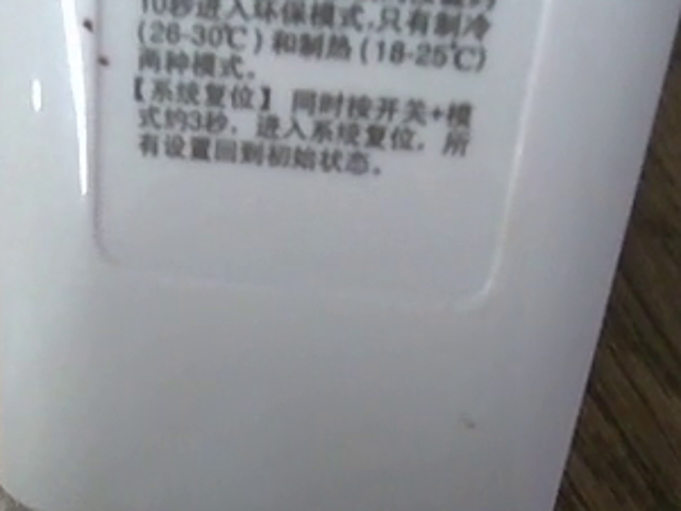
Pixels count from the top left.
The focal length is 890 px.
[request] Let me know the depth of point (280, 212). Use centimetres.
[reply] 7.1 centimetres
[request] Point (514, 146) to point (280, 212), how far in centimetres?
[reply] 1.8 centimetres
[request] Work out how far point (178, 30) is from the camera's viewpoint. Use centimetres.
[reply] 6.6 centimetres
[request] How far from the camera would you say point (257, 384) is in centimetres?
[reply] 7.5 centimetres
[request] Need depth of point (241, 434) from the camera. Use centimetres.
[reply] 7.6 centimetres
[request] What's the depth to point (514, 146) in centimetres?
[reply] 7.0 centimetres
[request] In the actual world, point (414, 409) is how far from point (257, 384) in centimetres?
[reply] 1.3 centimetres
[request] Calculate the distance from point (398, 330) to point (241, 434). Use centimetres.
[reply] 1.6 centimetres
